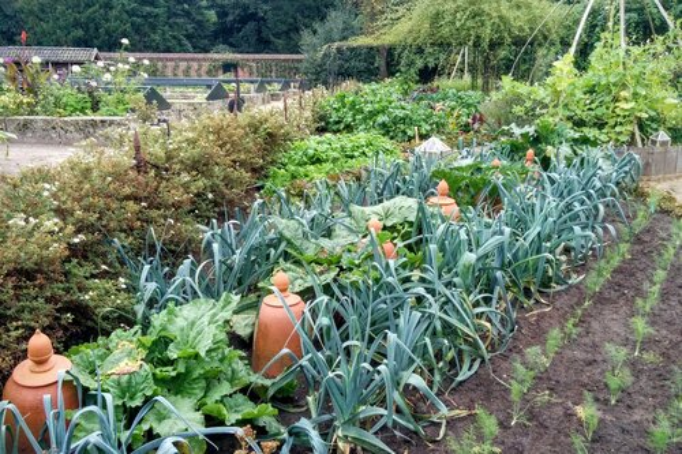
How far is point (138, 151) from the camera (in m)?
3.578
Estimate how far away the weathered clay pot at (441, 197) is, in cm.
371.5
